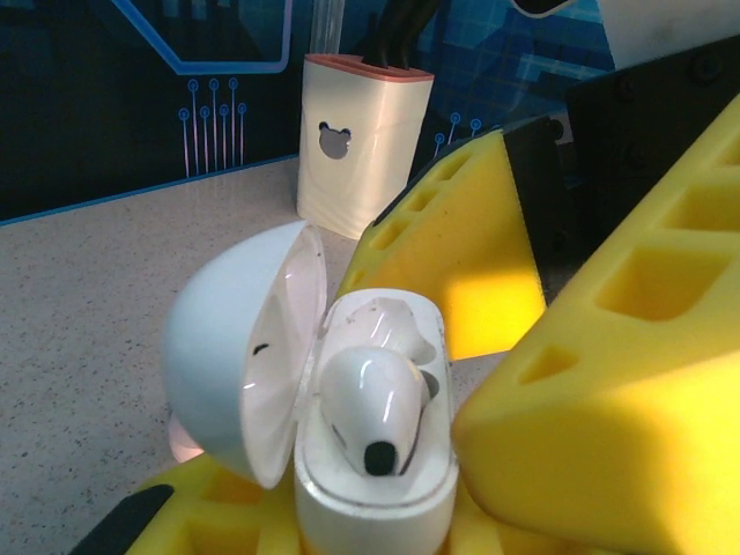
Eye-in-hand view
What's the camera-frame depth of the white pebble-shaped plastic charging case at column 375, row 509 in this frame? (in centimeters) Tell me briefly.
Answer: Around 4.7 cm.
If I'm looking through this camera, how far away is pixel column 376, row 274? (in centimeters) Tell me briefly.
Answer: Maybe 9.7 cm.
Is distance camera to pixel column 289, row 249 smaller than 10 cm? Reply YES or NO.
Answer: YES
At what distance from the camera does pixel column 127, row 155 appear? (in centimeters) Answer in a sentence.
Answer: It's 60.9 cm away.
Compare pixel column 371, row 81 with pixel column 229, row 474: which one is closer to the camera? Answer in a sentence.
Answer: Pixel column 229, row 474 is closer.
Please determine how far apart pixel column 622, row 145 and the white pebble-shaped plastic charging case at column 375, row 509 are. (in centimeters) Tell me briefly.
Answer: Roughly 9.8 cm in a straight line.
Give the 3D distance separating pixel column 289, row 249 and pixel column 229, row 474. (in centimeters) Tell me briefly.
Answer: Close to 3.4 cm.
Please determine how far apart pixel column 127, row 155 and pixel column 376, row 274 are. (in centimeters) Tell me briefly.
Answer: Approximately 63.2 cm.
